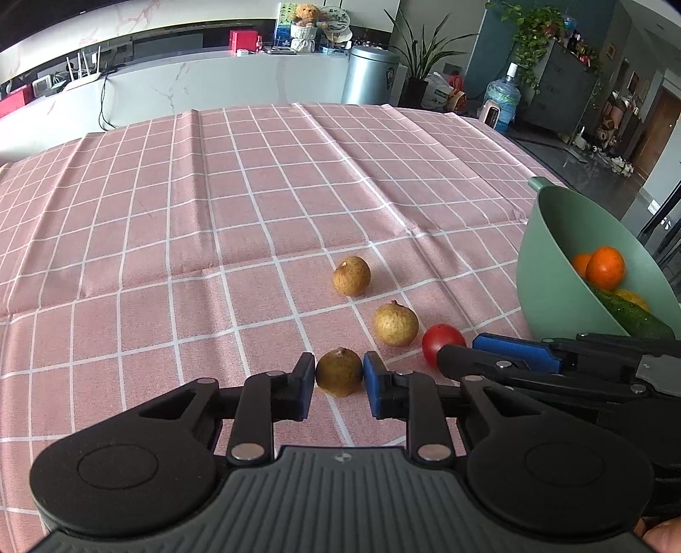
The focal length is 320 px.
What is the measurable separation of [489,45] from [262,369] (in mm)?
2799

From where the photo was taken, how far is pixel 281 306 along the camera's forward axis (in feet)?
0.655

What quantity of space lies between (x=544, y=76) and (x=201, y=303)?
296.4cm

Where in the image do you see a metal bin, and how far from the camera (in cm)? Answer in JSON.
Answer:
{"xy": [370, 74], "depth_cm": 129.3}

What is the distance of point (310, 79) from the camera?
1407mm

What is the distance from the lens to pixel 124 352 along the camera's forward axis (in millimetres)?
156

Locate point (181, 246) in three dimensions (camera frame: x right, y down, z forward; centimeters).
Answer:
(-12.0, -2.8, 21.5)

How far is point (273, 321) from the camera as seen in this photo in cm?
19.1

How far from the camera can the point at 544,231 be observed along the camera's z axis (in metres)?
0.175

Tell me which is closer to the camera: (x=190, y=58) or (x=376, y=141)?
(x=376, y=141)

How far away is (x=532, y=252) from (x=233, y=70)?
5.160 ft

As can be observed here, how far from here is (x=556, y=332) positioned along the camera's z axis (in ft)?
0.578

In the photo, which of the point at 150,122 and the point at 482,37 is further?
the point at 482,37

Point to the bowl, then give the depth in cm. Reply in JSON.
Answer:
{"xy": [549, 272], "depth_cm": 17.2}

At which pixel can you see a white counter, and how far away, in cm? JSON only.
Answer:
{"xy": [212, 85], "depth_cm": 122.1}

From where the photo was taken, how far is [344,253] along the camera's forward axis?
24.0cm

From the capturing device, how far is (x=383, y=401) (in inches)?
3.89

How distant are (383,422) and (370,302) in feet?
0.271

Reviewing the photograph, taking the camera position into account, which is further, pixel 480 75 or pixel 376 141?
pixel 480 75

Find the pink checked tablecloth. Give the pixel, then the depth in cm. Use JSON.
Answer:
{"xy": [170, 238], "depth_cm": 22.0}

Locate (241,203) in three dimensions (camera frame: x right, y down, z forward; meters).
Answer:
(-0.088, -0.071, 0.262)
